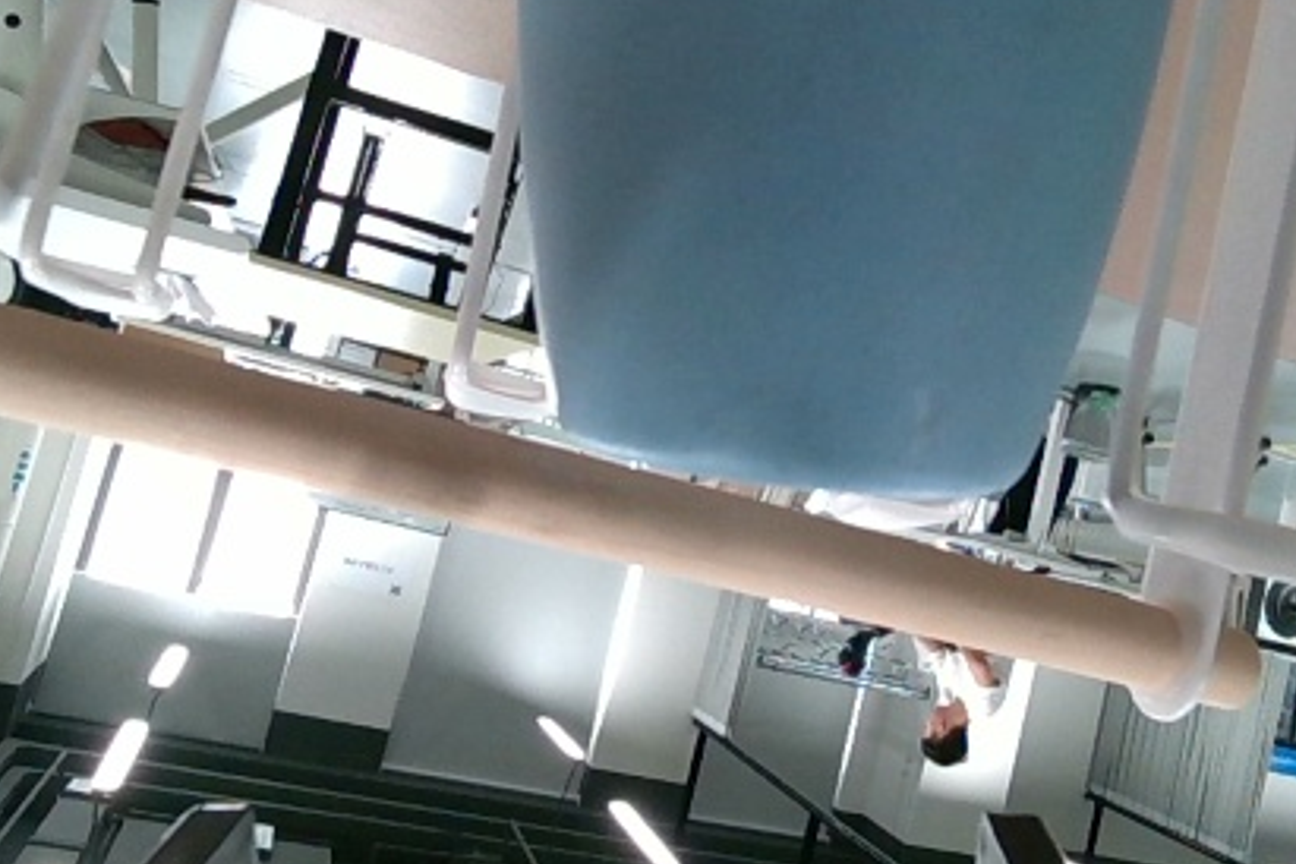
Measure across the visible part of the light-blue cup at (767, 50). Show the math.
True size ≈ 7.6 cm
Endpoints: (521, 50), (1158, 50)
Size in the image = 1158 - 521 = 637 px
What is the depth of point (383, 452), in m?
0.159
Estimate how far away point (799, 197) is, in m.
0.134
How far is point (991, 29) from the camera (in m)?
0.133
